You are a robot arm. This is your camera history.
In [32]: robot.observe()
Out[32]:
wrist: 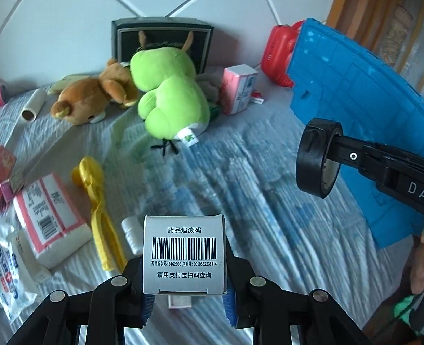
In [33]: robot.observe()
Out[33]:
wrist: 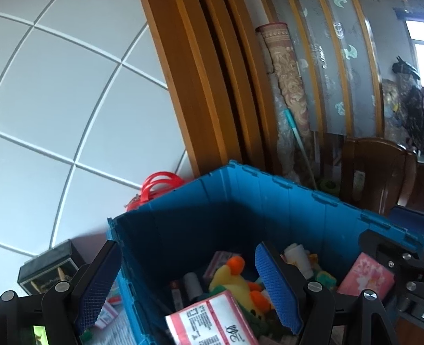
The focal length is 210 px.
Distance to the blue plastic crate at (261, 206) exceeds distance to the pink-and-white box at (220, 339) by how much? 15.1in
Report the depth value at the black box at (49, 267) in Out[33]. 20.5in
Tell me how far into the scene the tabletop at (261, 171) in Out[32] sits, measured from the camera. 16.6in
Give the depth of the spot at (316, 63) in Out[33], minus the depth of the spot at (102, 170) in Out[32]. 31.1in
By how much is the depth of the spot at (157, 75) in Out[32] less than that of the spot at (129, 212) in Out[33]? 6.4in
